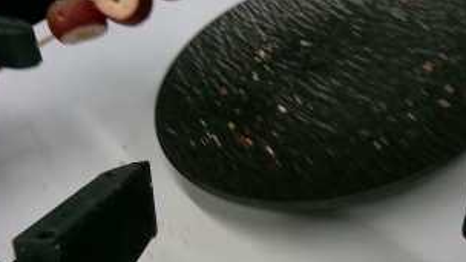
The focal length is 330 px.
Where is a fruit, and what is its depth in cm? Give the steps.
Position in the image: (77, 23)
Edges: (49, 26), (98, 12)
Apparent size = sqrt((98 - 49)^2 + (26 - 12)^2) = 51 px
Real size ≈ 2.6 cm
Depth = focal length * real size / apparent size = 330 * 2.6 / 51 = 16.8 cm
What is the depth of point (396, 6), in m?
0.219
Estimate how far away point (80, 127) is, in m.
0.262
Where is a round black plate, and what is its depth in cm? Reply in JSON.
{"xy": [339, 85], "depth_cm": 19.8}
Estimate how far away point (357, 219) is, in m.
0.152
